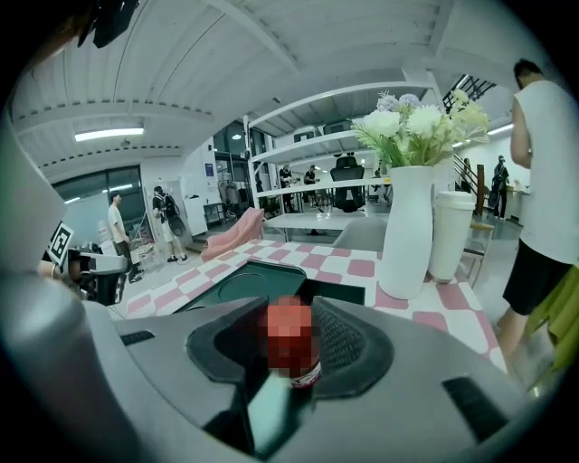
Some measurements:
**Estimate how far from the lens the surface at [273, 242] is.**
approximately 0.6 metres

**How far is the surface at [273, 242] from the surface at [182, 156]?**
approximately 4.8 metres

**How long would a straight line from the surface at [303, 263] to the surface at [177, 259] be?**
approximately 3.5 metres

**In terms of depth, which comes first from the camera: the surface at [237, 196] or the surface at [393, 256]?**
the surface at [393, 256]

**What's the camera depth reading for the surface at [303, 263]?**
approximately 0.4 metres

